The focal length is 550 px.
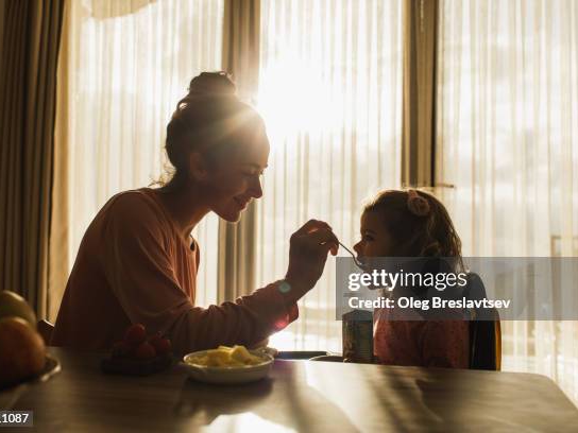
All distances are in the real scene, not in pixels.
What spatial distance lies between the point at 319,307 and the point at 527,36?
1.66 m

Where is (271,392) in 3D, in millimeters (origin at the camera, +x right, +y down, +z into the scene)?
(-26, 263, 818)

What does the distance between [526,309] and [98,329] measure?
80.0 inches

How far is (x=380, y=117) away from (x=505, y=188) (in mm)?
693

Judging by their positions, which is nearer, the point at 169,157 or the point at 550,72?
the point at 169,157

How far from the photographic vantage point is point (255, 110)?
4.80 feet

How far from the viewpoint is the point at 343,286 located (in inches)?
111

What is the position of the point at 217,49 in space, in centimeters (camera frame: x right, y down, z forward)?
(-40, -92, 302)

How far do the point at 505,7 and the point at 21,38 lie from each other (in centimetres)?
256

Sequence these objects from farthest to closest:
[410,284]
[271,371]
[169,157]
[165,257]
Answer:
[410,284]
[169,157]
[165,257]
[271,371]

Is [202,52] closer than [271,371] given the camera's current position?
No

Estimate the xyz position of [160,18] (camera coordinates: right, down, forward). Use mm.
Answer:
(-712, -1102, 3036)

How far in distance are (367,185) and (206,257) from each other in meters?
0.95

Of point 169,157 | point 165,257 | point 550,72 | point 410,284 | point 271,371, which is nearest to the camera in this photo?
point 271,371

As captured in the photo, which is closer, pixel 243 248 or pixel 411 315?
pixel 411 315

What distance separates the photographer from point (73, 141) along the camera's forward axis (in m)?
3.14

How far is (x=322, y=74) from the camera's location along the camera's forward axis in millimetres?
2829

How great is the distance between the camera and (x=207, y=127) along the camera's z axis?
55.4 inches

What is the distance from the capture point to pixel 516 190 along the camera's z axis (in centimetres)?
263

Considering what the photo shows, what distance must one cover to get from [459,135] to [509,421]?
2.17m

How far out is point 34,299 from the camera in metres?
2.98

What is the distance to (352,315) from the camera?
1.23 metres

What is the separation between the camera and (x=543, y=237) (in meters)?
2.60
